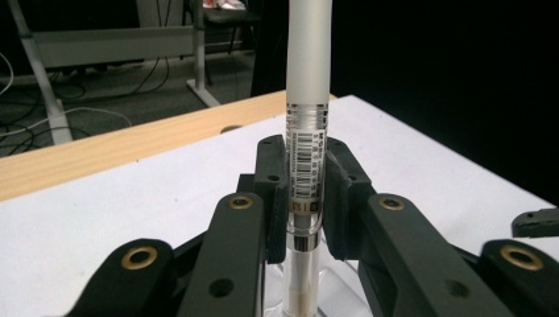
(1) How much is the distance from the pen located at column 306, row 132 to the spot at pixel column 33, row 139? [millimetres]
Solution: 1511 mm
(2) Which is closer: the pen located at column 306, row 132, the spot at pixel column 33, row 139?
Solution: the pen located at column 306, row 132
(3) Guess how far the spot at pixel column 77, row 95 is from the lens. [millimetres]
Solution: 1525 mm
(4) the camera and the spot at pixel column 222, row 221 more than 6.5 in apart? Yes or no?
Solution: no
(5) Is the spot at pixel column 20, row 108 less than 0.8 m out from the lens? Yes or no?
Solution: no
